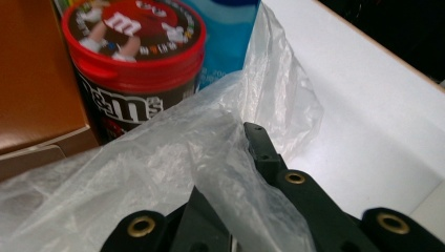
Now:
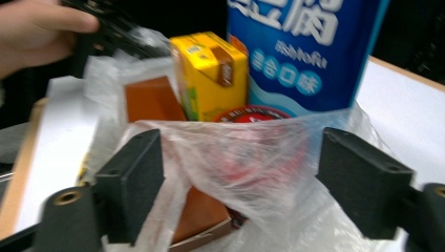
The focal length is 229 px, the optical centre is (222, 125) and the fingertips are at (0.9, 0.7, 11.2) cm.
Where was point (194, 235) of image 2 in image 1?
[27, 147]
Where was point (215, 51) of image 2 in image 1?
out of view
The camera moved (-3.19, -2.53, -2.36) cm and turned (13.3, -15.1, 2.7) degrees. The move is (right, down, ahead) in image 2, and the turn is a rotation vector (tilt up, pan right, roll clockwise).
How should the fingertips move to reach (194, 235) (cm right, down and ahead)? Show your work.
Match in image 1: (27, 147)
Lens distortion: small
With the camera's turn undone = (27, 147) rotated by (-13.3, 15.1, -2.7) degrees = (109, 202)
Shift in x = 109 − 194 = -85 px
Pixels from centre = 109 − 222 = -113 px
Depth = (focal length × move right − pixels from centre × move ahead) ÷ shift = (229 × (-3.19) − (-113) × (-2.36)) ÷ (-85) = (-730.51 − 266.68) ÷ (-85) = -997.19 ÷ (-85) = 11.7 cm
Right of the camera = (x − centre x) × depth ÷ focal length = (194 − 222) × 11.7 ÷ 229 = -1.4 cm
Down from the camera = (y − centre y) × depth ÷ focal length = (235 − 125) × 11.7 ÷ 229 = 5.6 cm
Offset = (right, down, depth) − fingertips = (-1.4, 5.6, 11.7) − (0.9, 0.7, 11.2) = (-2.3, 4.9, 0.5) cm
Between the fingers? no
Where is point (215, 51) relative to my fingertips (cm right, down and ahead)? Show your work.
Match in image 1: out of view, so can't triangulate
Depth by eye ≈ 16.7 cm
Right of the camera = (x − centre x) × depth ÷ focal length = (215 − 222) × 16.7 ÷ 229 = -0.5 cm
Down from the camera = (y − centre y) × depth ÷ focal length = (51 − 125) × 16.7 ÷ 229 = -5.4 cm
Offset = (right, down, depth) − fingertips = (-0.5, -5.4, 16.7) − (0.9, 0.7, 11.2) = (-1.4, -6.1, 5.5) cm
Between the fingers? no
